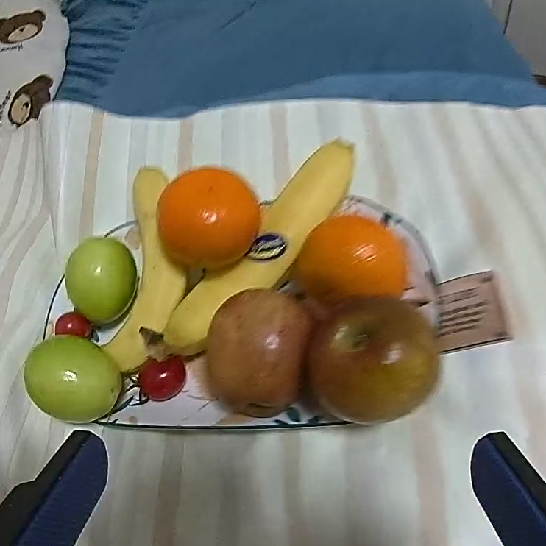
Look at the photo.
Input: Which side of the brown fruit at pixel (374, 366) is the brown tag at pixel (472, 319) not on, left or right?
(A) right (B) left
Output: (B)
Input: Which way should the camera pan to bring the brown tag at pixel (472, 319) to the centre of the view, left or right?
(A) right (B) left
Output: (A)
